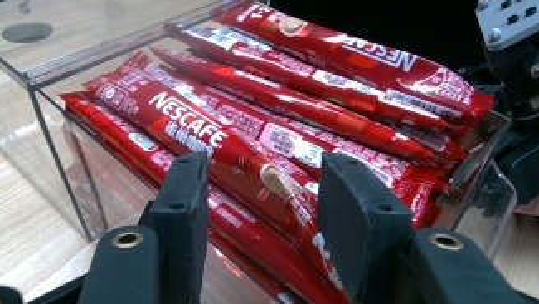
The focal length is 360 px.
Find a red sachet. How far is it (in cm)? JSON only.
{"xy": [418, 82], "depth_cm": 16.1}
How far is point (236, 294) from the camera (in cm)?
12.4
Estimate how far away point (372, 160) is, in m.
0.140
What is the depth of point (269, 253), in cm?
11.3
